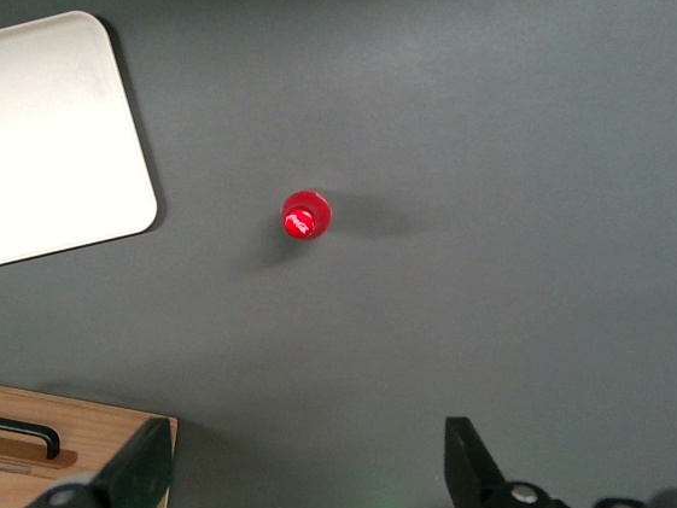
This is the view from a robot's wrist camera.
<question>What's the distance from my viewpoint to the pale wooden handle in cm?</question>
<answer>No pale wooden handle in view, so I can't say.</answer>
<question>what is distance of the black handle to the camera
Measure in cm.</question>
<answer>Approx. 52 cm.</answer>
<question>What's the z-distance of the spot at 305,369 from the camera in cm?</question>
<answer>Approx. 63 cm.</answer>
